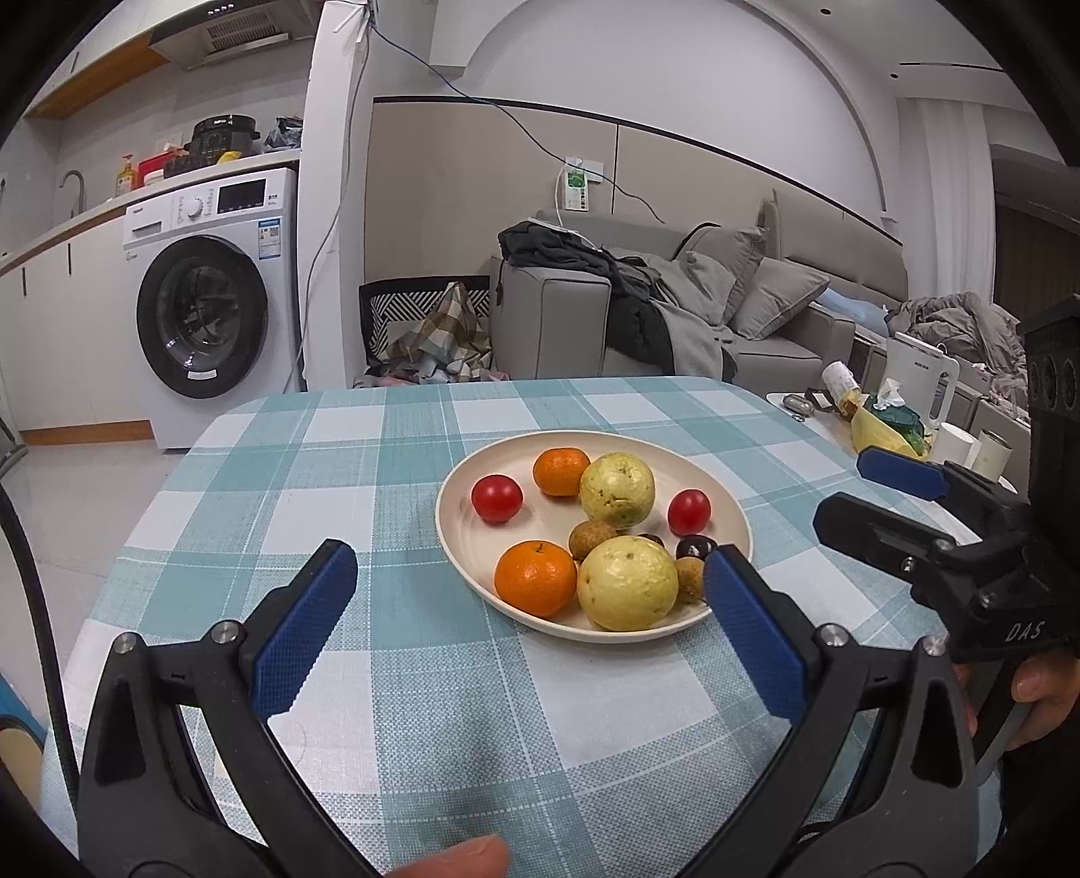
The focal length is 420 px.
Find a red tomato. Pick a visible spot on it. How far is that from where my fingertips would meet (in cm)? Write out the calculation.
Where the fingertips would meet: at (529, 530), depth ~ 13.1 cm
Red tomato: at (497, 495), depth ~ 25.0 cm
Ahead = object depth - fingertip depth = 25.0 - 13.1 = 11.9 cm
Right of the fingertips ~ -2.0 cm
Down from the fingertips ~ 1.0 cm
Straight-line distance = sqrt(ahead**2 + right**2 + down**2) = sqrt(11.9**2 + (-2.0)**2 + 1.0**2) = 12.1 cm
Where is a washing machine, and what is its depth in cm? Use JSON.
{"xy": [208, 251], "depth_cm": 79.8}
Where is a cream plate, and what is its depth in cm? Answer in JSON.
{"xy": [474, 547], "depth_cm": 23.7}
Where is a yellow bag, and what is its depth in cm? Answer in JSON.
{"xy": [868, 431], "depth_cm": 53.4}
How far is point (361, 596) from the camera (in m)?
0.20
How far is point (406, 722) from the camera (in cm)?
13.8
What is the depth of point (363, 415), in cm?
40.0
